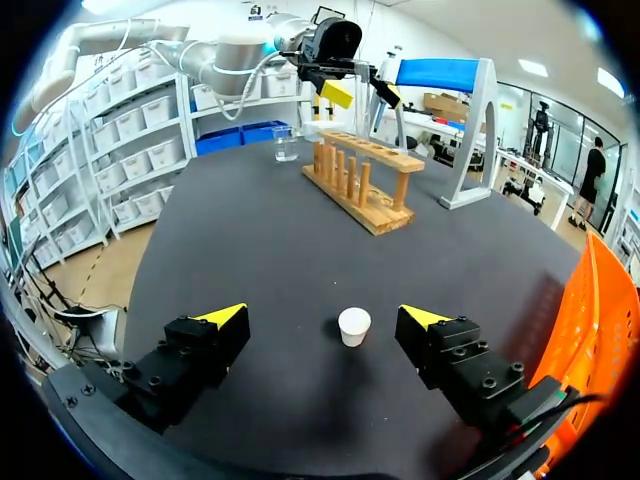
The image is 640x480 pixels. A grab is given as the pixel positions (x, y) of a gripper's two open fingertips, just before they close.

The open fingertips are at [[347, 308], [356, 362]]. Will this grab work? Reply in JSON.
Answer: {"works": true}

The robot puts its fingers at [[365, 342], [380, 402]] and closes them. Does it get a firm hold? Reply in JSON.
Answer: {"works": false, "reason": "finger_hits_object"}

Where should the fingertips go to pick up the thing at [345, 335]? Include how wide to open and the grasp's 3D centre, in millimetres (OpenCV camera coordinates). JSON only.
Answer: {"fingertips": [[323, 328], [381, 338]], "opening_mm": 43, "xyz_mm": [21, 74, 142]}

